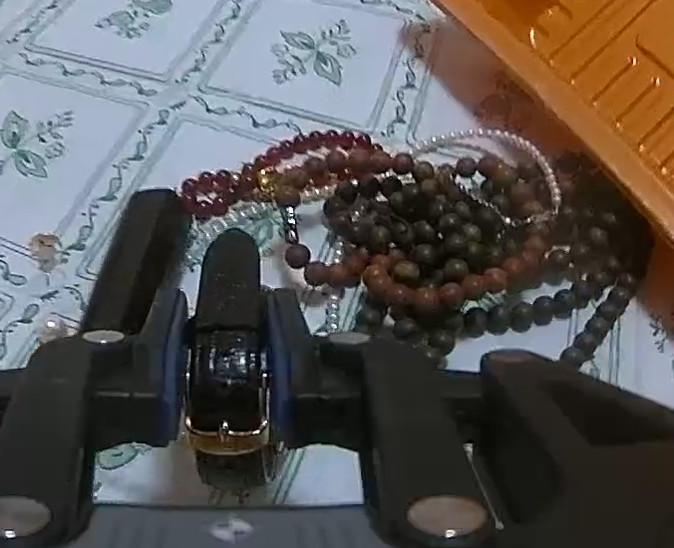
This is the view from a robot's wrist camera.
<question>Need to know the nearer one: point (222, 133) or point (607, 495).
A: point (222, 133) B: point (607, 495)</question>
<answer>B</answer>
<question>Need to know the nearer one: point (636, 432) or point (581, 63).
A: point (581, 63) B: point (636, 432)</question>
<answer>B</answer>
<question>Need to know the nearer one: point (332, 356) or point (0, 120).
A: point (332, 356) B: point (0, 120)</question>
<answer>A</answer>
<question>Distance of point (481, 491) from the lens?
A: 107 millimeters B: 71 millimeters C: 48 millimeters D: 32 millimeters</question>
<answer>B</answer>
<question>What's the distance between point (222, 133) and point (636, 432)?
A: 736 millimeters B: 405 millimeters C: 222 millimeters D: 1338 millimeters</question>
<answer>C</answer>
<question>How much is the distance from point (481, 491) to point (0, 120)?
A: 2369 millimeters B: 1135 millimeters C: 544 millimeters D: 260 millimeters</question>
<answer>D</answer>
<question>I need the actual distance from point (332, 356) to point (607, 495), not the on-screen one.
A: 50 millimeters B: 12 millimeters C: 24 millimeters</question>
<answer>A</answer>
